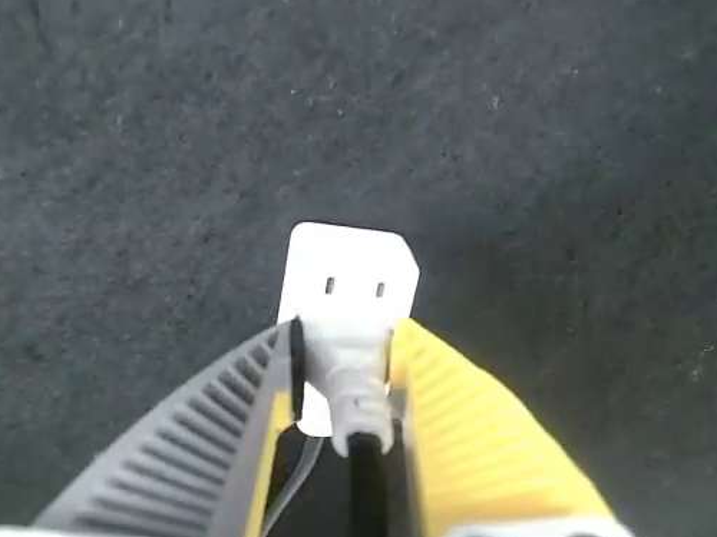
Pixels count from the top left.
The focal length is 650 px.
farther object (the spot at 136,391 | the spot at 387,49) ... spot at 136,391
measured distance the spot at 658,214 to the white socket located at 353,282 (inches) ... 3.5
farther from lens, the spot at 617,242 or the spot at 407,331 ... spot at 617,242
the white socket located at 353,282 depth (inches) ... 5.9
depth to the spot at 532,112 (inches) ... 6.4
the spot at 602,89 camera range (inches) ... 6.4
